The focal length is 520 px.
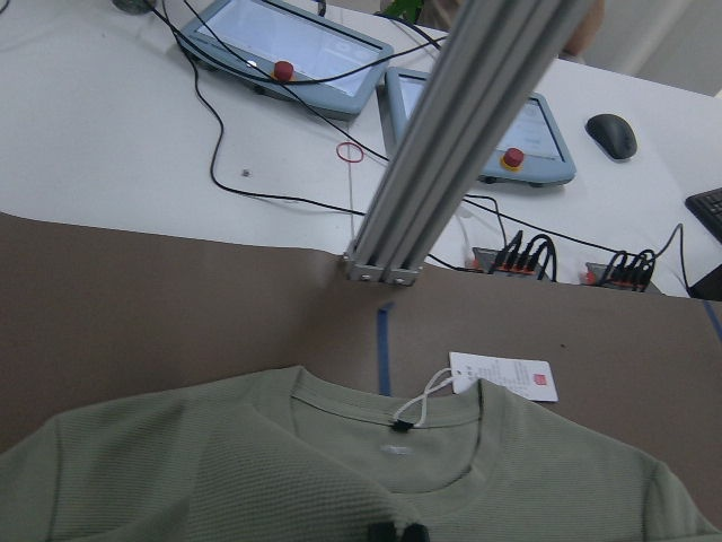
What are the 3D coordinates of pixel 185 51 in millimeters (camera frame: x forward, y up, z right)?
(787, 334, -264)

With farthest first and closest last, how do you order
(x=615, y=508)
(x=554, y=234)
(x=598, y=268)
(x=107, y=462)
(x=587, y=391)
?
(x=554, y=234)
(x=598, y=268)
(x=587, y=391)
(x=615, y=508)
(x=107, y=462)

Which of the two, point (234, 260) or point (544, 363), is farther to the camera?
point (544, 363)

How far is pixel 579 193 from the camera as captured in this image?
34.61 inches

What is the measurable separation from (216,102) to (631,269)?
1.973 feet

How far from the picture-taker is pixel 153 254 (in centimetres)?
44.5

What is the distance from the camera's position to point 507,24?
32.4 cm

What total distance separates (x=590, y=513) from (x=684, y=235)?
617 millimetres

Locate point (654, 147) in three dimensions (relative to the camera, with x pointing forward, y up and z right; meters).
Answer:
(1.058, 0.256, 0.592)

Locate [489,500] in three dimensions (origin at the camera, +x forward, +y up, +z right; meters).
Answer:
(0.402, -0.174, 0.098)

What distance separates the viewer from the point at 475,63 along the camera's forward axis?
1.129ft

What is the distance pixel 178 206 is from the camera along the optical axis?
2.030ft

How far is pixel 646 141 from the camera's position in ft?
3.478

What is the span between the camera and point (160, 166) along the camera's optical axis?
648 millimetres

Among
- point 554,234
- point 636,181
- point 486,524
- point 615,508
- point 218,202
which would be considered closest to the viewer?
point 486,524

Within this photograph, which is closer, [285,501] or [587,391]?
[285,501]

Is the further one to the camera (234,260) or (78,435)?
(234,260)

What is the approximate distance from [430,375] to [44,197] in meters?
0.454

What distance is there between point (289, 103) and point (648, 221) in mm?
625

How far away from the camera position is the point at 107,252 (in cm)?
43.2

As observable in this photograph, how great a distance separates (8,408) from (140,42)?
623mm

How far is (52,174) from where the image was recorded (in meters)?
0.592

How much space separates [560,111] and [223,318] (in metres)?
0.858
